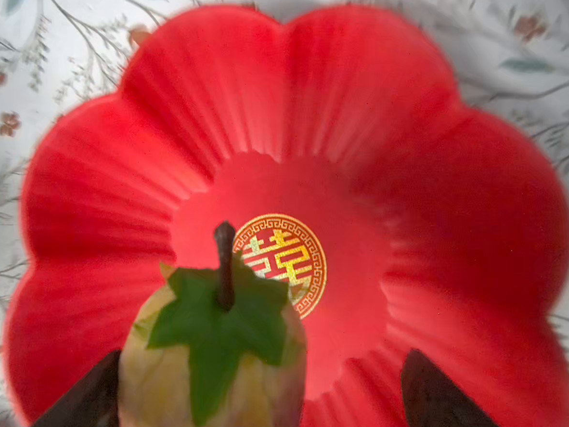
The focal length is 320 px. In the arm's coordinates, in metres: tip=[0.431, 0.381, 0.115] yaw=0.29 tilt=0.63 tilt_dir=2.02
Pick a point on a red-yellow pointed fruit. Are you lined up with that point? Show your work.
Red-yellow pointed fruit: pixel (215, 402)
Going straight down, the gripper lands at: (263, 368)
Offset right in the image: about -0.008 m
Offset up in the image: about 0.001 m
Image right, in the arm's axes = (cos(yaw), sin(yaw)) = (cos(0.29), sin(0.29)) = (0.958, 0.286)
Image up, in the arm's axes = (-sin(yaw), cos(yaw)) = (-0.286, 0.958)
Move = offset right * image right + offset up * image up = -0.008 * (0.958, 0.286) + 0.001 * (-0.286, 0.958) = (-0.008, -0.001) m
Target = tip + move = (0.431, 0.381) + (-0.008, -0.001) = (0.423, 0.380) m
Distance to move = sqrt((-0.008)^2 + (-0.001)^2) = 0.008 m
Lined up (within 0.02 m)? 0.008 < 0.02, so yes
